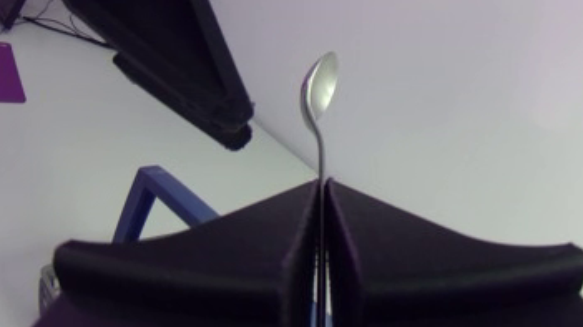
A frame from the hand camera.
Figure out the depth difference between the spot at x=509, y=191 and the closer spot at x=158, y=175
Report lengths in mm.
Answer: Roughly 387mm.
Figure out the depth difference between the spot at x=70, y=196 and the closer spot at x=37, y=253
Report lengths in mm.
Answer: Roughly 96mm.
Figure out the depth difference between the spot at x=427, y=93 and the closer spot at x=44, y=292
Report lengths in mm.
Answer: Roughly 463mm.
the depth at the spot at x=127, y=136 (mm)?
Answer: Roughly 614mm.
What's the 3D distance the spot at x=70, y=196 to the spot at x=509, y=191 (mm)?
Answer: Roughly 707mm.
How far from the spot at x=37, y=253 is the spot at x=127, y=136 (mm)?
Answer: Roughly 312mm.
